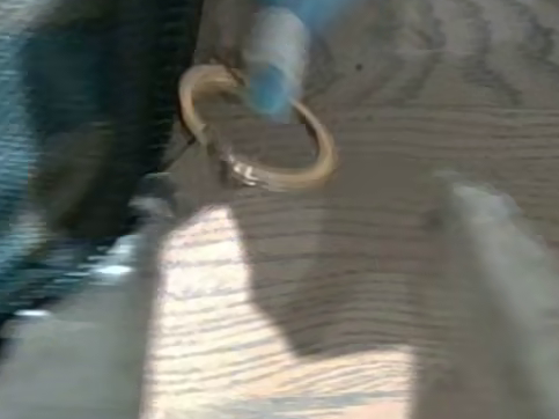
depth of point (546,100)
(A) 0.197 meters
(B) 0.300 meters
B
depth of point (421,100)
(A) 0.036 meters
(B) 0.293 meters
(C) 0.146 meters
(D) 0.073 meters
B
How much more distant from the viewpoint is point (365,226) than point (232,38)?
(A) 0.042 meters
(B) 0.082 meters
A
Straight-line distance, point (537,115) to point (325,254)?
(A) 0.590 meters
(B) 0.181 meters
(C) 0.100 meters
(D) 0.327 meters
C
Under 0.62 meters from the camera, point (507,103)?
(A) No
(B) Yes
B
Point (507,103) and point (421,100): distance?
(A) 0.034 meters
(B) 0.055 meters
A
Under 0.6 meters from the camera, point (537,115)?
(A) No
(B) Yes
B
Compute the depth of point (325,254) in camera coordinates.
(A) 0.314 meters
(B) 0.670 meters
A
